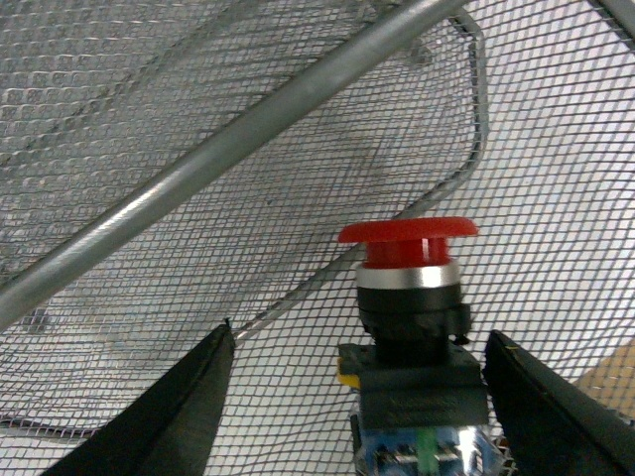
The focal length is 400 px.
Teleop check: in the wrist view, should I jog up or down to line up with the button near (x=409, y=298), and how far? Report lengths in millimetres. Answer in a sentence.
According to the wrist camera, the button near (x=409, y=298) sits relative to the claw's center line at 13 millimeters up.

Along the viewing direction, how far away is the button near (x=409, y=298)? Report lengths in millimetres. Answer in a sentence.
In camera coordinates, the button near (x=409, y=298) has a depth of 91 millimeters.

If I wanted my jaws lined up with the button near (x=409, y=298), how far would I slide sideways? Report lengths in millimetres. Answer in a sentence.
The TCP must translate sideways to align with the button near (x=409, y=298), by 12 millimeters to the right.

